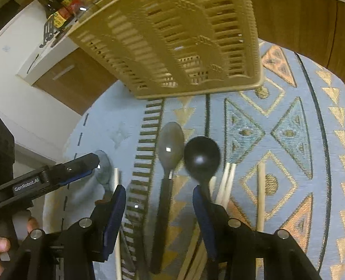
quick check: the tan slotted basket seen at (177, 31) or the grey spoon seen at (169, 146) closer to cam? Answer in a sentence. The tan slotted basket seen at (177, 31) and the grey spoon seen at (169, 146) differ in depth, and the closer of them is the tan slotted basket.
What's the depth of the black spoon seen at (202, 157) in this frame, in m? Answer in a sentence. The distance between the lens and the black spoon seen at (202, 157) is 0.160 m.
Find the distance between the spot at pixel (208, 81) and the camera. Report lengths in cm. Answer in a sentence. Seen from the camera, the spot at pixel (208, 81) lies at a depth of 18.7 cm.
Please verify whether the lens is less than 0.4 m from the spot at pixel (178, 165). yes
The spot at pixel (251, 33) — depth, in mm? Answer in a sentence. The z-distance from the camera to the spot at pixel (251, 33) is 117 mm.
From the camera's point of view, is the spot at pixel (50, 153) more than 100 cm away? no
